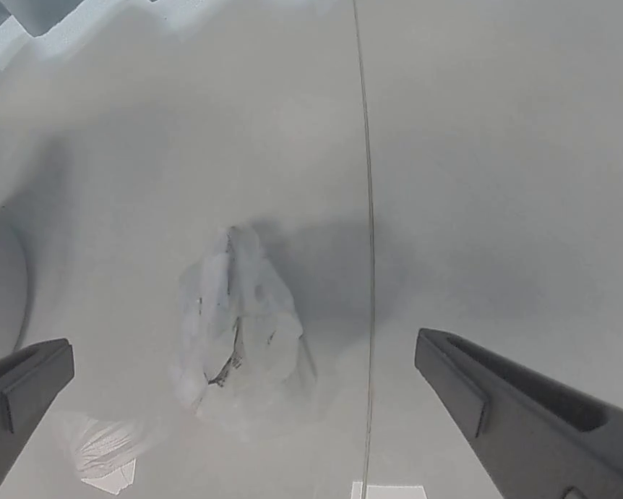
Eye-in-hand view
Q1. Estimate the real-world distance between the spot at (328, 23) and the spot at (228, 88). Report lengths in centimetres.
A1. approx. 11.6cm

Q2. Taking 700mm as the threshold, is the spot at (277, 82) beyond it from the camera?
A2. no

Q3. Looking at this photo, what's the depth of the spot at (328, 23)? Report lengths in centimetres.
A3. approx. 31.1cm

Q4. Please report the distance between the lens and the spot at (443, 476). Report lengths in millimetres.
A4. approx. 192mm

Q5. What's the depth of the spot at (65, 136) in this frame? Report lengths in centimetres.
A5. approx. 32.1cm

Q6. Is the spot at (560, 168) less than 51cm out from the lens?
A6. yes

